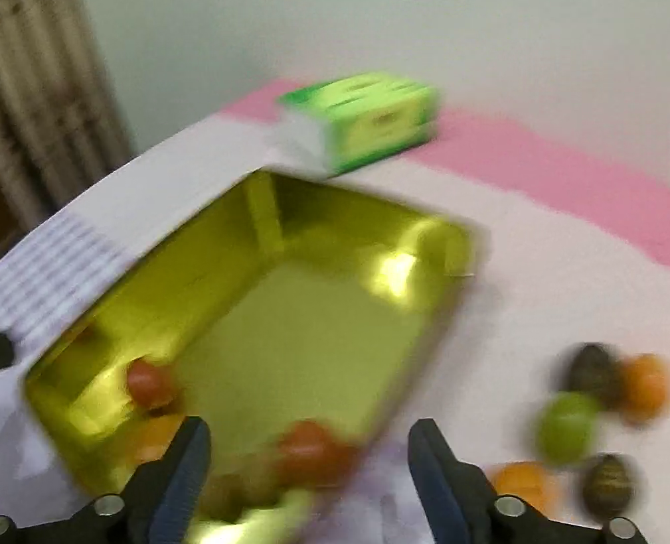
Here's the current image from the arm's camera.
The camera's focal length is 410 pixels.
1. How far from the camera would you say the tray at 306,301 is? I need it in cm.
Approx. 26.5 cm.
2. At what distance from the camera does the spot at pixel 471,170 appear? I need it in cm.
Approx. 37.5 cm.
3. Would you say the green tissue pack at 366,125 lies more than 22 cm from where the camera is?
Yes.
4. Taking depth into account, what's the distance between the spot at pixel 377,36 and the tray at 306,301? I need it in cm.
Approx. 40.1 cm.
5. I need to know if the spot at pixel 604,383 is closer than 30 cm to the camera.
Yes.
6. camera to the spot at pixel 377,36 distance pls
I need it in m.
Approx. 0.476 m.
